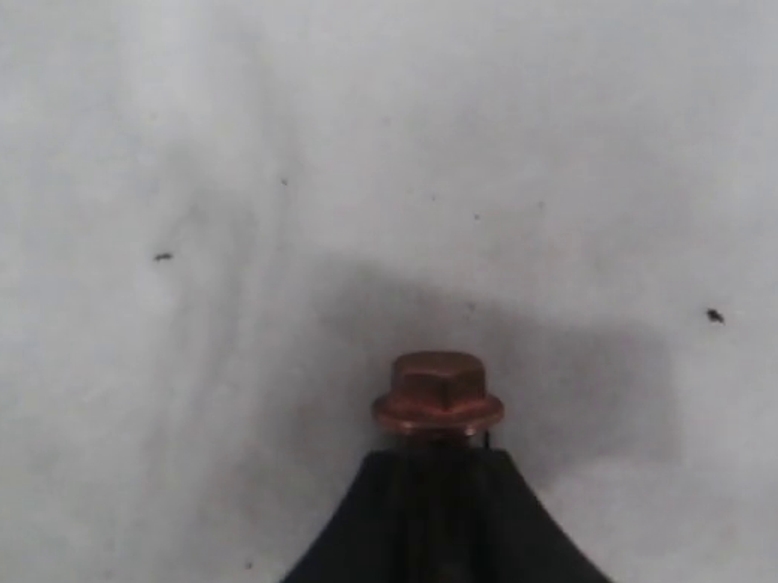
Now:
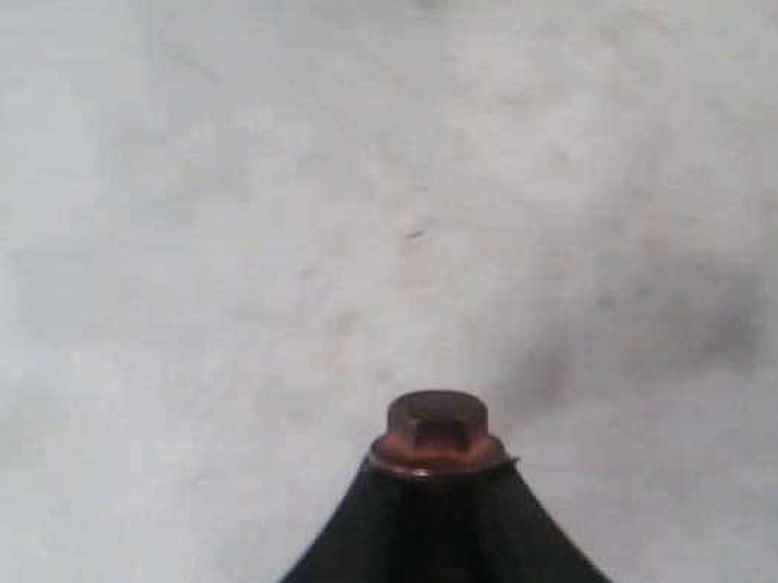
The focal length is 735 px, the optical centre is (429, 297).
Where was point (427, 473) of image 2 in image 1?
moved
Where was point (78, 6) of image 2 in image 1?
out of view
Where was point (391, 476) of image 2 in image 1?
on the gripper
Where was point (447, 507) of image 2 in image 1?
moved
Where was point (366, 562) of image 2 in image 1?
on the gripper
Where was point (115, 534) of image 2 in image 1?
out of view
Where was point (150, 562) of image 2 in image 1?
out of view
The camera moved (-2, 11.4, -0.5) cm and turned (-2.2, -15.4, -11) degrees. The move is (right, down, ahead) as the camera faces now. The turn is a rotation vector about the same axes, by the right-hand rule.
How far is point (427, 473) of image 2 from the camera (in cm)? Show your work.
In image 1: it moved, so can't triangulate
Depth ≈ 9.7 cm
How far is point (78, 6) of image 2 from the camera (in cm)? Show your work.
In image 1: out of view, so can't triangulate
Depth ≈ 16.0 cm
